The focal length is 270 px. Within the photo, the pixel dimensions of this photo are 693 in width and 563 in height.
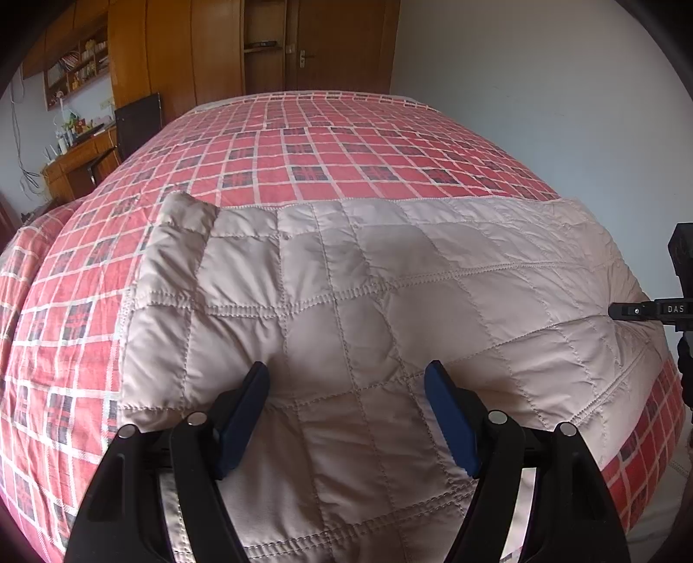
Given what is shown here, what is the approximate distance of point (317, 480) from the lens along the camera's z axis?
93 millimetres

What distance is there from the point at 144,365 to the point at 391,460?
0.424 feet

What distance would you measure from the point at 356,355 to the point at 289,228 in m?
0.113

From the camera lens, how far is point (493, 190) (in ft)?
1.275

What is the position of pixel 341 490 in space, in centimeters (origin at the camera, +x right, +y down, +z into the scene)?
(-0.3, 8.4, 9.1)

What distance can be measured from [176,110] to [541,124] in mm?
2369

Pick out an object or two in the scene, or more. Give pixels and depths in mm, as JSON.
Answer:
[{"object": "red plaid bedspread", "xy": [302, 147], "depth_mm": 411}]

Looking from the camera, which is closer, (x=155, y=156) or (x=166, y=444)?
(x=166, y=444)

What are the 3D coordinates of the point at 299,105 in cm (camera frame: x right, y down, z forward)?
(-14.6, -58.1, 65.7)

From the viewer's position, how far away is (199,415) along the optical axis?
0.072 meters

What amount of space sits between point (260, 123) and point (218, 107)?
357 millimetres

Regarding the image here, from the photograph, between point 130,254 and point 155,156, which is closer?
point 130,254

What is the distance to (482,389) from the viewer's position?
0.414 feet

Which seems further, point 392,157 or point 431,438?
point 392,157

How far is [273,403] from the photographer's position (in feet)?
0.376

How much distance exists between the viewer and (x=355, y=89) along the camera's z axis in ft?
6.592

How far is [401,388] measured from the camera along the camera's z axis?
0.410 feet

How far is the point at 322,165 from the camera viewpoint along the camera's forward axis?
364 mm
